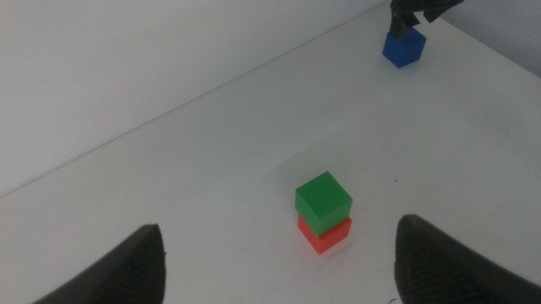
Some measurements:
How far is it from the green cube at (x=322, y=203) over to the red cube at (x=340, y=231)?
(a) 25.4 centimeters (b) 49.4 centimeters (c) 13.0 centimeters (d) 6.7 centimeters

d

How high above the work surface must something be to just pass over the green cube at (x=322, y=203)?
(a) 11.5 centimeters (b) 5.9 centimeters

a

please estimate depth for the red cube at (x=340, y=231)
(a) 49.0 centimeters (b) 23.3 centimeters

a

